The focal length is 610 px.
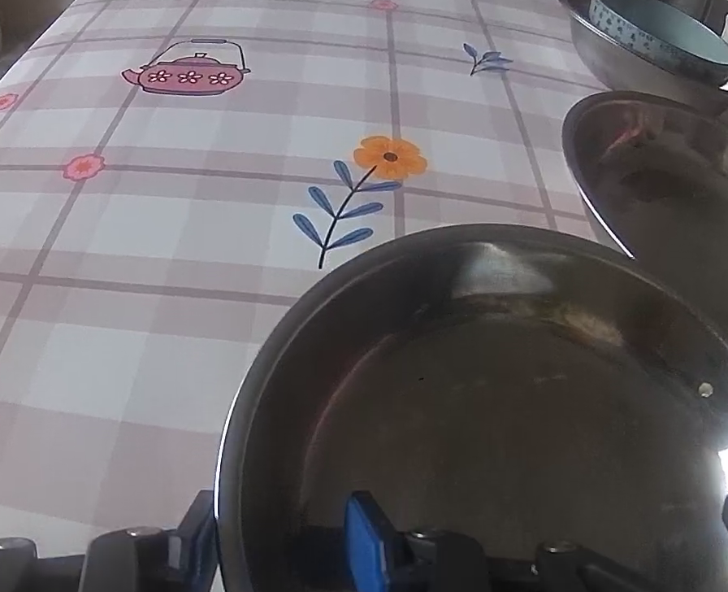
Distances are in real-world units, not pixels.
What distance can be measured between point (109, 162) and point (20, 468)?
165mm

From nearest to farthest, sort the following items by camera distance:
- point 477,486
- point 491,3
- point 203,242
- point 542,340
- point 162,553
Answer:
point 162,553 < point 477,486 < point 542,340 < point 203,242 < point 491,3

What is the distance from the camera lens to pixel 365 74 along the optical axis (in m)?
0.354

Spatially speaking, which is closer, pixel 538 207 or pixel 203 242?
pixel 203 242

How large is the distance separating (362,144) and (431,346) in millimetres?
148

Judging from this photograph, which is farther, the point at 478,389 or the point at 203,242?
the point at 203,242

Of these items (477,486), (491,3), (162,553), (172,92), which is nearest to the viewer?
(162,553)

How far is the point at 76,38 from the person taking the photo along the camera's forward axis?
0.372 m

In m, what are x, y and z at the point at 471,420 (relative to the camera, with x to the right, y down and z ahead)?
(0.033, 0.036, 0.177)

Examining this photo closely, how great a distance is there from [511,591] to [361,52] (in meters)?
0.357

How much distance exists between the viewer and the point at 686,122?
31.2cm

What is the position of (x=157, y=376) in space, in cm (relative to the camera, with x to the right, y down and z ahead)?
(-7.1, 2.7, 19.8)

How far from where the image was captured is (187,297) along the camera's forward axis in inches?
8.78

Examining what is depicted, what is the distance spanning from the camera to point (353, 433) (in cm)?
16.6

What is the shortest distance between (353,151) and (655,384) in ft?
0.589

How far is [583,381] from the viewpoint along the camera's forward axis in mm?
191

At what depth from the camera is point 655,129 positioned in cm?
31.1

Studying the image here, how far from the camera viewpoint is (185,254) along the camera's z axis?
0.238m

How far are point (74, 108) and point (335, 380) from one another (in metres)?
0.244

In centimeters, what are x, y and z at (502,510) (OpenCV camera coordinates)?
(4.1, 6.0, 16.2)

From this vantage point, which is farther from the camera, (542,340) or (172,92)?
(172,92)

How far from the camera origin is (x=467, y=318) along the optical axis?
0.644 ft

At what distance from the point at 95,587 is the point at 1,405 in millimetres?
139
